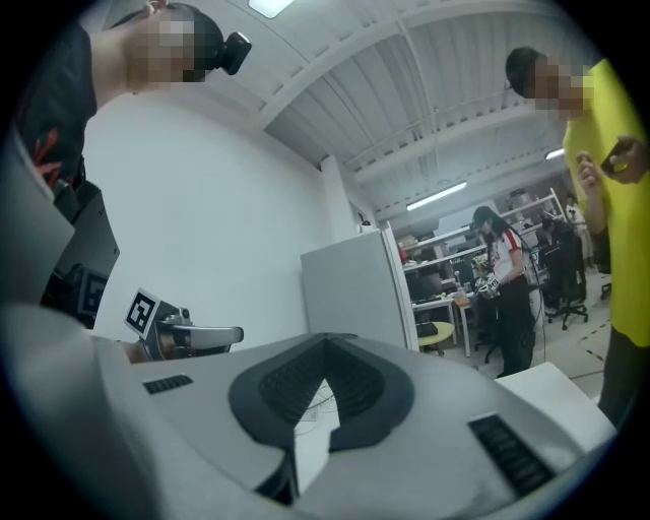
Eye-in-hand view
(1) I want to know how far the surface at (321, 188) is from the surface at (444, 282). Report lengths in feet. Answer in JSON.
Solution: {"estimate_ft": 9.2}
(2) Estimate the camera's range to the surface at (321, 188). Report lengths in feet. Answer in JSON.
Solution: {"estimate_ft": 5.6}
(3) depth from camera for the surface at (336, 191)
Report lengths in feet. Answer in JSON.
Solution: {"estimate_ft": 5.4}
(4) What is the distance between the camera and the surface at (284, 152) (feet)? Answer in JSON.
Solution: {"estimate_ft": 4.4}
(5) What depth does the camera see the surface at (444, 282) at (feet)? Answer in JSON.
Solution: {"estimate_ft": 8.4}
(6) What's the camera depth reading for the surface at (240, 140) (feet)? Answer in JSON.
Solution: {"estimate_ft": 3.0}
